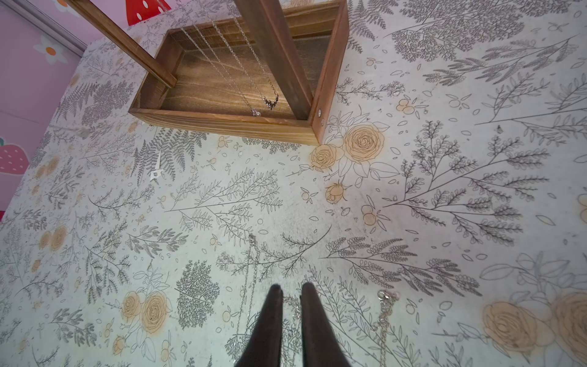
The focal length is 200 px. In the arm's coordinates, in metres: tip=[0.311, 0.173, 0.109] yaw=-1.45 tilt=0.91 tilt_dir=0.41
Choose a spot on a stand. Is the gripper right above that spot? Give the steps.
Stand: at (222, 122)
Spot straight below the gripper: (326, 288)
Error right in the image ≈ -0.102 m
Error up in the image ≈ 0.154 m
Image right, in the arm's axes = (cos(yaw), sin(yaw)) = (cos(-1.45), sin(-1.45)) = (0.121, -0.993)
Image up, in the arm's axes = (-sin(yaw), cos(yaw)) = (0.993, 0.121)
Move = error right × image right + error up × image up = -0.102 × (0.121, -0.993) + 0.154 × (0.993, 0.121) = (0.141, 0.120) m
Goal = tip + move = (0.311, 0.173) + (0.141, 0.120) = (0.452, 0.293) m
Length of the move = √(0.141² + 0.120²) = 0.185 m
Lined up (within 0.02 m)? 0.185 ≥ 0.02, so no
